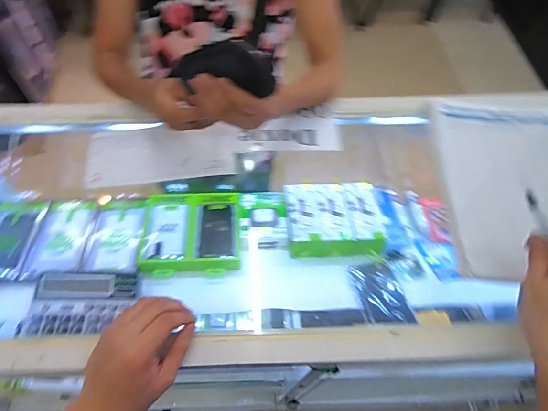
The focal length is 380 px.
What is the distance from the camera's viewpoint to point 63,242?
73.9 centimetres

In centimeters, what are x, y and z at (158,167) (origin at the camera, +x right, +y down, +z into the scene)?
(-16.8, -5.6, 54.0)

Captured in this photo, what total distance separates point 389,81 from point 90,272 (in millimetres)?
1825

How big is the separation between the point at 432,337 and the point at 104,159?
484 millimetres

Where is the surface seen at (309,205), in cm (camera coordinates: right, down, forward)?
(7.2, 0.0, 79.2)

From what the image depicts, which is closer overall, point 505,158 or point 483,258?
point 483,258

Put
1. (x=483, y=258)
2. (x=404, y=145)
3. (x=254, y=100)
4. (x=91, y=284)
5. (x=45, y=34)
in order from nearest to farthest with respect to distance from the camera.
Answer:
(x=254, y=100) → (x=483, y=258) → (x=91, y=284) → (x=404, y=145) → (x=45, y=34)

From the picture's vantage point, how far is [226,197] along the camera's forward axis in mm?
826

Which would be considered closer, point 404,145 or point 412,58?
point 404,145

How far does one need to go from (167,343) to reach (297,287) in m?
0.392

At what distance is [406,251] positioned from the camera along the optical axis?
2.611 ft

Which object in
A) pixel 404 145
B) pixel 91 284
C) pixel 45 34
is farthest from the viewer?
pixel 45 34

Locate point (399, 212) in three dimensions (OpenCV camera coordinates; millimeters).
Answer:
(268, 16, 839)

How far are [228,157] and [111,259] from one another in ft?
1.139

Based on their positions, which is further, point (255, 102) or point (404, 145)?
point (404, 145)

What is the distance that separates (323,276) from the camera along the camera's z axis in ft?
2.499

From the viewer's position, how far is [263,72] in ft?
1.363

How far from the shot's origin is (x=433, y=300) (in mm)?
718

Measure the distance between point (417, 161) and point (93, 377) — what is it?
79.2 cm

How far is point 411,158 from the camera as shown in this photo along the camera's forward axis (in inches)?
35.27

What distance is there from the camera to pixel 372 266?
774 mm

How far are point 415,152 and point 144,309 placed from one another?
0.711m

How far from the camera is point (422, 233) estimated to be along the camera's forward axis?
0.815 meters
